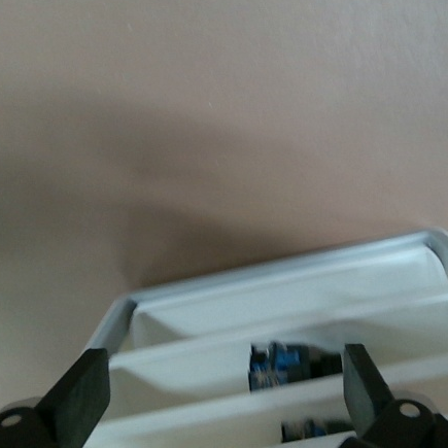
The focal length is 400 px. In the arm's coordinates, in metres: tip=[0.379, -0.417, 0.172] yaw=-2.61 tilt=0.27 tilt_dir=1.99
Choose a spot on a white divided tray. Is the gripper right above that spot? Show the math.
White divided tray: pixel (407, 319)
Spot straight below the gripper: (246, 206)
Error right in the picture ≈ 0.106 m
Error up in the picture ≈ -0.045 m
Picture right, in the arm's axes = (cos(yaw), sin(yaw)) = (cos(-2.61), sin(-2.61)) = (-0.862, -0.507)
Picture up, in the arm's axes = (-sin(yaw), cos(yaw)) = (0.507, -0.862)
Move = error right × picture right + error up × picture up = 0.106 × (-0.862, -0.507) + (-0.045) × (0.507, -0.862) = (-0.114, -0.015) m
New position = tip + move = (0.379, -0.417) + (-0.114, -0.015) = (0.265, -0.432) m
Distance to move = √((-0.114)² + (-0.015)²) = 0.115 m
Lined up (within 0.02 m)? 0.115 ≥ 0.02, so no
